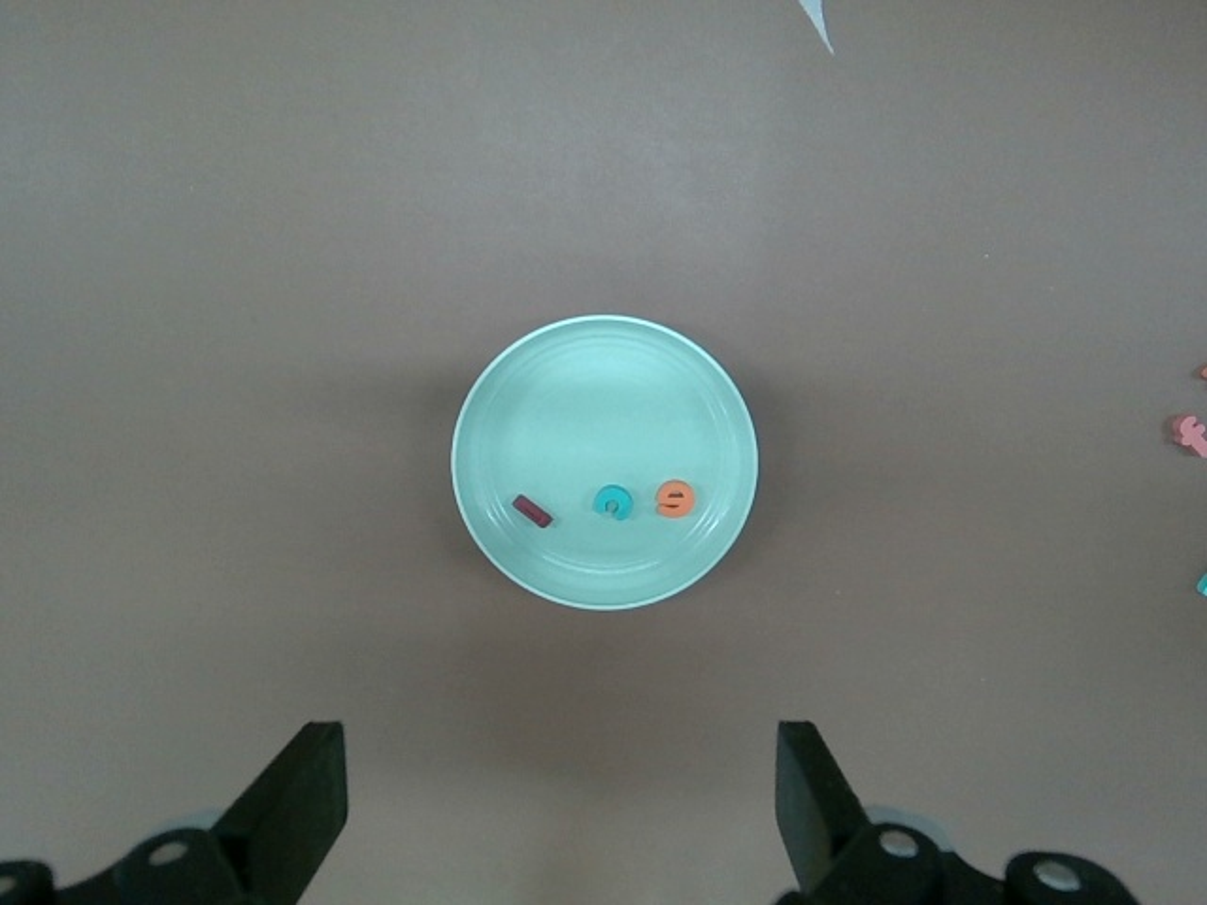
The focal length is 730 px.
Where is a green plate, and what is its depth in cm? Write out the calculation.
Location: (600, 400)
Opposite edges: (498, 357), (710, 569)
Span in the image = √((710 - 498)² + (569 - 357)²) = 300 px
Real span ≈ 19.6 cm
Depth = focal length × real span / span in the image = 730 × 19.6 / 300 = 47.7 cm
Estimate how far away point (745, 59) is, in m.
0.432
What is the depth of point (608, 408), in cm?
48.3
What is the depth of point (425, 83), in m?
0.436
